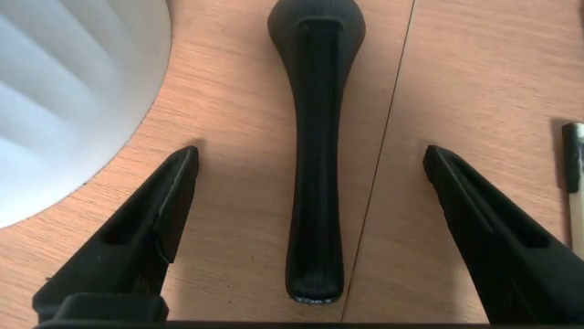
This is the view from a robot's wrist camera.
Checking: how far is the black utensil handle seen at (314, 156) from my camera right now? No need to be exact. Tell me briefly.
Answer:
Somewhere near 11 cm.
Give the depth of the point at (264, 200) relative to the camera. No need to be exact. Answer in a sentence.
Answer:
It's 11 cm away.
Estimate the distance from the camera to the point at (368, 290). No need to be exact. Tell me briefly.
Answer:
Somewhere near 11 cm.
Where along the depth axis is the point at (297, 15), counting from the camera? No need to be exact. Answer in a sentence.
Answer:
It's about 11 cm away.
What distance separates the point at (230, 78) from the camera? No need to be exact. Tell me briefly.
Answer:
Around 13 cm.
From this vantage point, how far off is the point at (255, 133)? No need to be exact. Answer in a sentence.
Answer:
It's 12 cm away.
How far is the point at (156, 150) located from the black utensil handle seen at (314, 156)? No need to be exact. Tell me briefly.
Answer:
~6 cm
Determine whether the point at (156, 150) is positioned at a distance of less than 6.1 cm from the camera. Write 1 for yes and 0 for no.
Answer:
0
